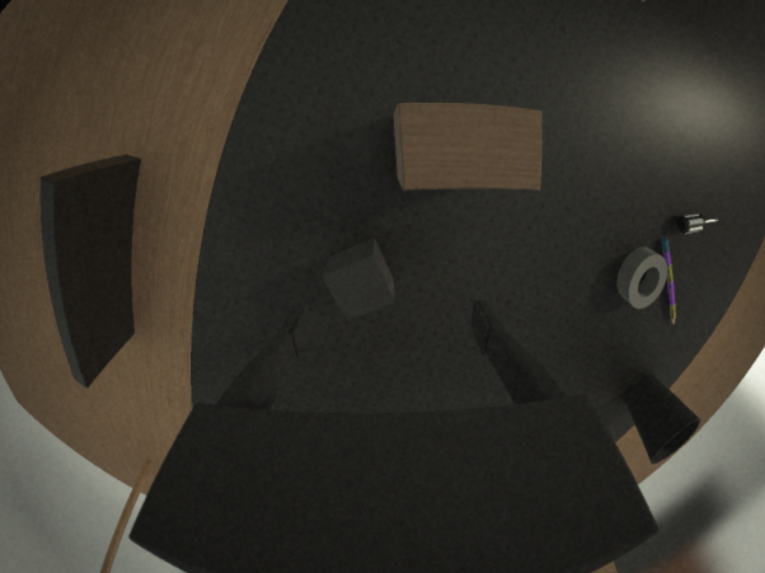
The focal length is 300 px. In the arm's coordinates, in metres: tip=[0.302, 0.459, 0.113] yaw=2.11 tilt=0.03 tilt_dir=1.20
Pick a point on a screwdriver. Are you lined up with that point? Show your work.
Screwdriver: pixel (693, 222)
Going straight down, the gripper lands at: (387, 263)
Error right in the image ~ 0.298 m
Error up in the image ~ 0.054 m
Image right, in the arm's axes = (cos(yaw), sin(yaw)) = (cos(2.11), sin(2.11)) = (-0.513, 0.858)
Image up, in the arm's axes = (-sin(yaw), cos(yaw)) = (-0.858, -0.513)
Move = error right * image right + error up * image up = 0.298 * (-0.513, 0.858) + 0.054 * (-0.858, -0.513) = (-0.199, 0.228) m
Target = tip + move = (0.302, 0.459) + (-0.199, 0.228) = (0.103, 0.687) m
Distance to move = sqrt((-0.199)**2 + 0.228**2) = 0.303 m
Lined up (within 0.02 m)? 0.303 >= 0.02, so no
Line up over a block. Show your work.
Block: pixel (468, 146)
Going straight down, the gripper lands at: (387, 263)
Error right in the image ~ 0.041 m
Error up in the image ~ 0.085 m
Image right, in the arm's axes = (cos(yaw), sin(yaw)) = (cos(2.11), sin(2.11)) = (-0.513, 0.858)
Image up, in the arm's axes = (-sin(yaw), cos(yaw)) = (-0.858, -0.513)
Move = error right * image right + error up * image up = 0.041 * (-0.513, 0.858) + 0.085 * (-0.858, -0.513) = (-0.094, -0.008) m
Target = tip + move = (0.302, 0.459) + (-0.094, -0.008) = (0.208, 0.451) m
Distance to move = sqrt((-0.094)**2 + (-0.008)**2) = 0.094 m
Lined up before moving (within 0.02 m)? 0.094 >= 0.02, so no
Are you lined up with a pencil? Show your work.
Pencil: pixel (670, 280)
Going straight down, the gripper lands at: (387, 263)
Error right in the image ~ 0.298 m
Error up in the image ~ -0.014 m
Image right, in the arm's axes = (cos(yaw), sin(yaw)) = (cos(2.11), sin(2.11)) = (-0.513, 0.858)
Image up, in the arm's axes = (-sin(yaw), cos(yaw)) = (-0.858, -0.513)
Move = error right * image right + error up * image up = 0.298 * (-0.513, 0.858) + (-0.014) * (-0.858, -0.513) = (-0.141, 0.263) m
Target = tip + move = (0.302, 0.459) + (-0.141, 0.263) = (0.161, 0.722) m
Distance to move = sqrt((-0.141)**2 + 0.263**2) = 0.298 m
Lined up (within 0.02 m)? 0.298 >= 0.02, so no
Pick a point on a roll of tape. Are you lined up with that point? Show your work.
Roll of tape: pixel (633, 273)
Going straight down, the gripper lands at: (387, 263)
Error right in the image ~ 0.217 m
Error up in the image ~ -0.002 m
Image right, in the arm's axes = (cos(yaw), sin(yaw)) = (cos(2.11), sin(2.11)) = (-0.513, 0.858)
Image up, in the arm's axes = (-sin(yaw), cos(yaw)) = (-0.858, -0.513)
Move = error right * image right + error up * image up = 0.217 * (-0.513, 0.858) + (-0.002) * (-0.858, -0.513) = (-0.110, 0.187) m
Target = tip + move = (0.302, 0.459) + (-0.110, 0.187) = (0.192, 0.646) m
Distance to move = sqrt((-0.110)**2 + 0.187**2) = 0.217 m
Lined up (within 0.02 m)? 0.217 >= 0.02, so no
